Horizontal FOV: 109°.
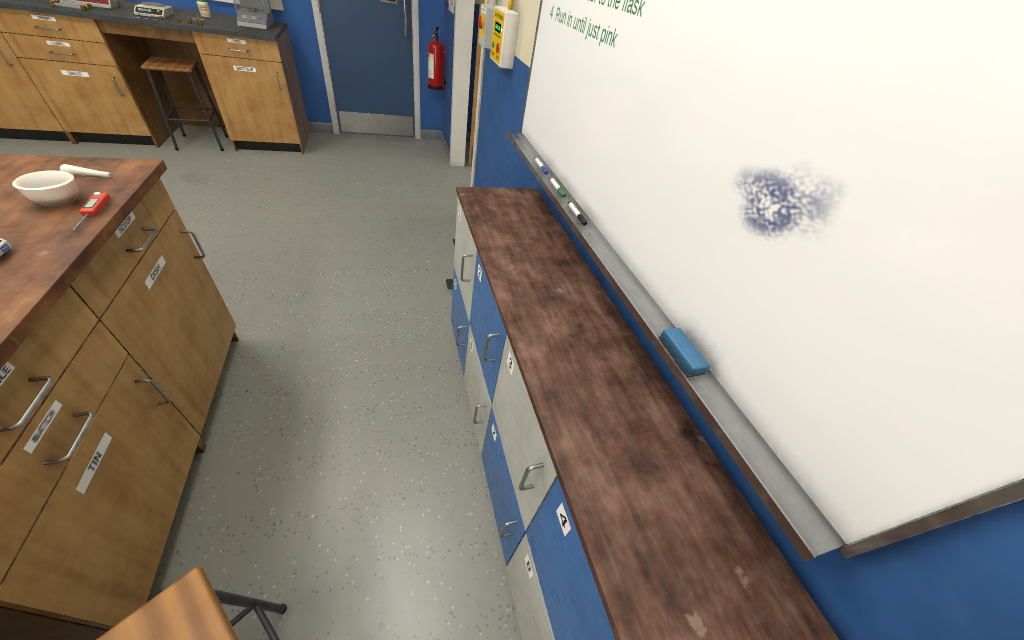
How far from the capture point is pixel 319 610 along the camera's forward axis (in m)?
1.182

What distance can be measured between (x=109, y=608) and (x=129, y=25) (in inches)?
144.75

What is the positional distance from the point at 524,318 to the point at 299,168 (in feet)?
10.536

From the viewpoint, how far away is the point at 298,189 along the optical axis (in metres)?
2.996

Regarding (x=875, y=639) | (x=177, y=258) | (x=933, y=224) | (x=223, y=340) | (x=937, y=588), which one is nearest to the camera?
(x=933, y=224)

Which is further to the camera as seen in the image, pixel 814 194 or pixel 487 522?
pixel 487 522

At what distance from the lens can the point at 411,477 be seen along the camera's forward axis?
4.984 feet

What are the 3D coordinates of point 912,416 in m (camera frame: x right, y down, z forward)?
(0.534, 0.129, 0.490)

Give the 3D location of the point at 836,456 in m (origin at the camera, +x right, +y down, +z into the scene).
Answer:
(0.513, 0.216, 0.582)

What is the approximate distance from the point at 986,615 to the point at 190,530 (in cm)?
192.8

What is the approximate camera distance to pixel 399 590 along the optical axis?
1249 mm

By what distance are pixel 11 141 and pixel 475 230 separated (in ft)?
13.727

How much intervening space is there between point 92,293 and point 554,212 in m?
1.448

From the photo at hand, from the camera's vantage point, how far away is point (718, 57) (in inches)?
28.46

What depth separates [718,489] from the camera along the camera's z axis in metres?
0.761

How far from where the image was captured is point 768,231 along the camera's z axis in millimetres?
656

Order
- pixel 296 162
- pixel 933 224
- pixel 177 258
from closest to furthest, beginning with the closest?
pixel 933 224, pixel 177 258, pixel 296 162

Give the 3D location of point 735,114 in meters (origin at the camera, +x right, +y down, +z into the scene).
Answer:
(0.424, -0.390, 0.698)

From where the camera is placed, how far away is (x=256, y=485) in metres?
1.411

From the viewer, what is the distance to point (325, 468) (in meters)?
1.493

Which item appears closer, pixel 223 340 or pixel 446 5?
pixel 223 340

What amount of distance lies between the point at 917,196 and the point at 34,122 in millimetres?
4951

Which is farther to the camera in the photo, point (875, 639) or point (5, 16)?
point (5, 16)
